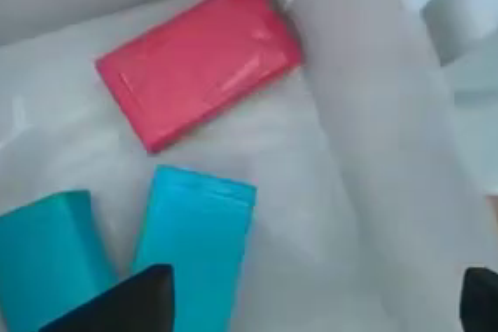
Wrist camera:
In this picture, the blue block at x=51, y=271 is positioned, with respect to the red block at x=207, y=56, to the left.
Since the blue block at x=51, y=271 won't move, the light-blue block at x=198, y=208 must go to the left in the image to meet it.
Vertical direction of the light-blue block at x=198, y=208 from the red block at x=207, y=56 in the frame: down
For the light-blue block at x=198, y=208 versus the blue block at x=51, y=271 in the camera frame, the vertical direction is up.
